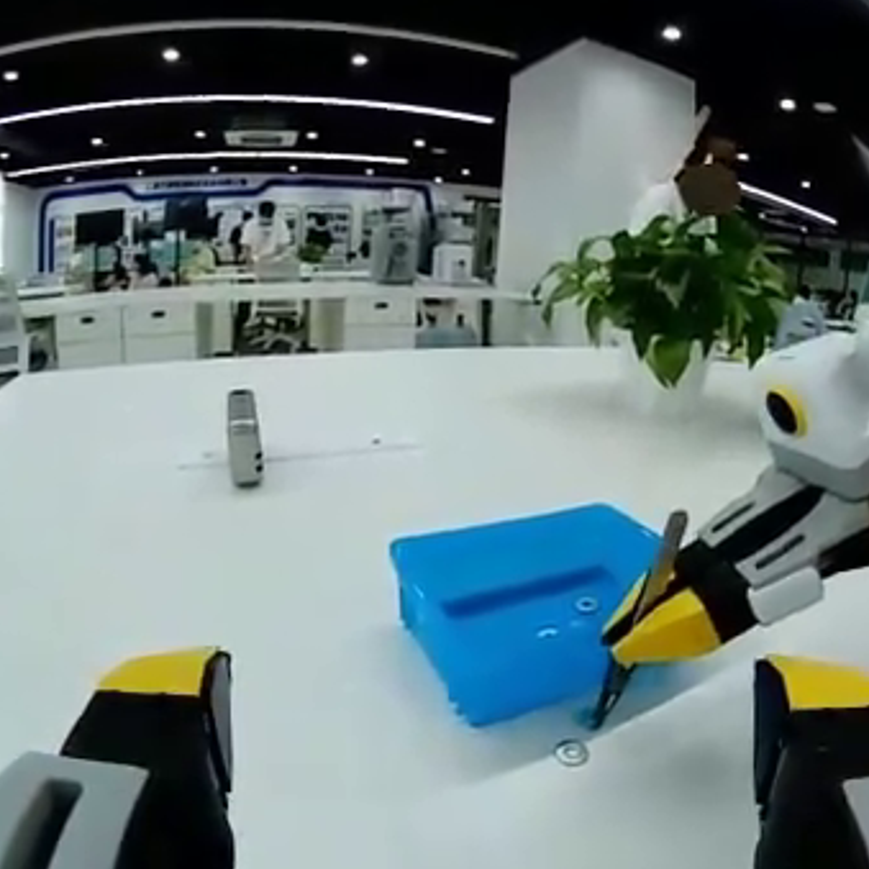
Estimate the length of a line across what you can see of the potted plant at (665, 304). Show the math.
True size: about 25.0 cm
Edge pixels: (642, 232), (693, 391)
Size in pixels = sqrt((693 - 642)^2 + (391 - 232)^2) = 167 px
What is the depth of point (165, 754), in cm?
5.7
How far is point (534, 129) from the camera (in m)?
3.173
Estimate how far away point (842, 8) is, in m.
1.894
